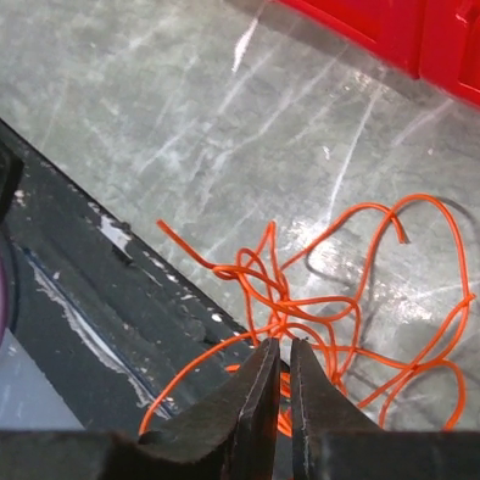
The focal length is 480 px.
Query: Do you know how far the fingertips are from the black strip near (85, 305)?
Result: 193 millimetres
